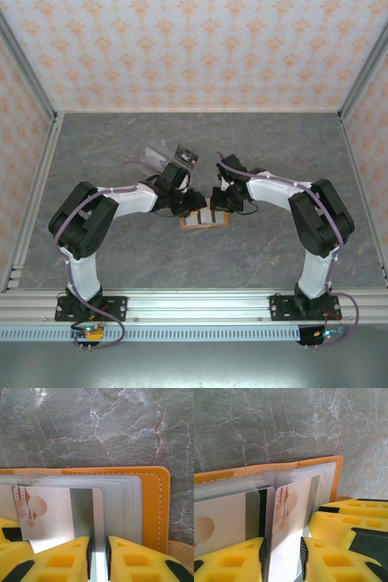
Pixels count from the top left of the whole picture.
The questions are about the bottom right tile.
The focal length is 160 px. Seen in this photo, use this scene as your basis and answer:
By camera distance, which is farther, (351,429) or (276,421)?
(351,429)

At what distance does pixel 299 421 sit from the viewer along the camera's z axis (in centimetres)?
10.0

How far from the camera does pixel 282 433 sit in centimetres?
9.3

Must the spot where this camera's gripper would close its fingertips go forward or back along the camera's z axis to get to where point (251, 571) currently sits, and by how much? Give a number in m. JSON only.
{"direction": "back", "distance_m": 0.037}

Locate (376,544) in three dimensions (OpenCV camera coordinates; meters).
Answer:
(0.044, 0.030, 0.083)

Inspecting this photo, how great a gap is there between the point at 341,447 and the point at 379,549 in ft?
0.293

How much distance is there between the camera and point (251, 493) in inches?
3.02

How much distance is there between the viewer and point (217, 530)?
70 mm

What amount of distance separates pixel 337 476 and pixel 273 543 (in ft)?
0.277

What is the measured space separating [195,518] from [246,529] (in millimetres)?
26

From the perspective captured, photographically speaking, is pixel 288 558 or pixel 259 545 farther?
pixel 288 558

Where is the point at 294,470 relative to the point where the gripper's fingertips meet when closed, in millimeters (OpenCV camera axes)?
(7, -44, 5)

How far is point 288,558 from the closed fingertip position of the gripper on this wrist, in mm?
27

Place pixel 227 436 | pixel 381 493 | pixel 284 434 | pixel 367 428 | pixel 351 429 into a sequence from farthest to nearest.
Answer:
1. pixel 381 493
2. pixel 367 428
3. pixel 351 429
4. pixel 284 434
5. pixel 227 436

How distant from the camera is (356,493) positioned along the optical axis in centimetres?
20.3

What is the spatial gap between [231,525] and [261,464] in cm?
3.4

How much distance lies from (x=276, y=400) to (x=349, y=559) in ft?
0.274

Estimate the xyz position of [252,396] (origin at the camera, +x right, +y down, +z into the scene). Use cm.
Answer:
(-1.8, -4.2, 7.4)

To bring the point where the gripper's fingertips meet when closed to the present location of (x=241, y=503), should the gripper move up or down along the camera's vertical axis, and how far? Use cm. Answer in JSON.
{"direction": "up", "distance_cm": 2.6}

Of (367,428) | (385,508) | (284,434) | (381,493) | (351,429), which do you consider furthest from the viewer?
(381,493)

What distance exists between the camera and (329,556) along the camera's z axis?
7.1 centimetres

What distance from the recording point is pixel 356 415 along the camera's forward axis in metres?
0.145

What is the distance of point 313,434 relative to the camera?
0.113m

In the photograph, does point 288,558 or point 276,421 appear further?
point 288,558

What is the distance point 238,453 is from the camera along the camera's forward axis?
0.078 metres

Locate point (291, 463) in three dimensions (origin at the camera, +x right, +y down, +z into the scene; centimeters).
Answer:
(0.0, -1.3, 10.0)

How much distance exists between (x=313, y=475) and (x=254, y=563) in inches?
2.78
